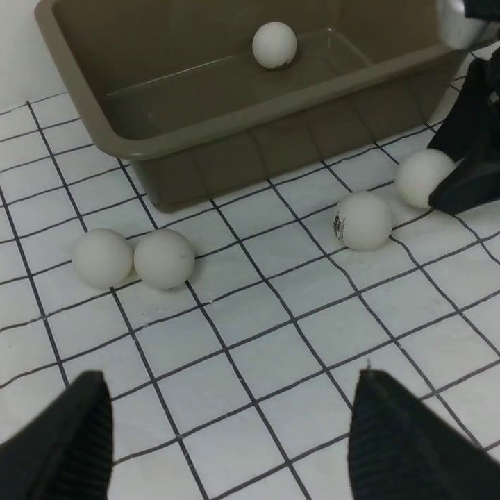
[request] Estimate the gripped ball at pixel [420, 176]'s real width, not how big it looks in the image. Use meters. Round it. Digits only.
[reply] 0.03
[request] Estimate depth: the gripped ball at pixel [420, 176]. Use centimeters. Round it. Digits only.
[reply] 43
